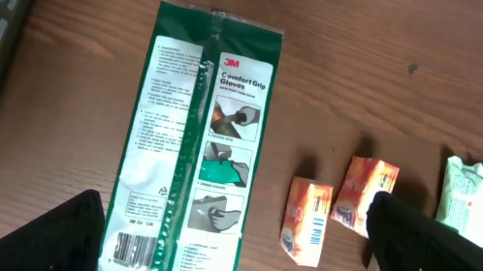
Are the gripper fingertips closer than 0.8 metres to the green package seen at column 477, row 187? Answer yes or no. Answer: Yes.
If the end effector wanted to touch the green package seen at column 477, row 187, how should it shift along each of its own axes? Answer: Right: 0.278 metres, down: 0.176 metres, forward: 0.203 metres.
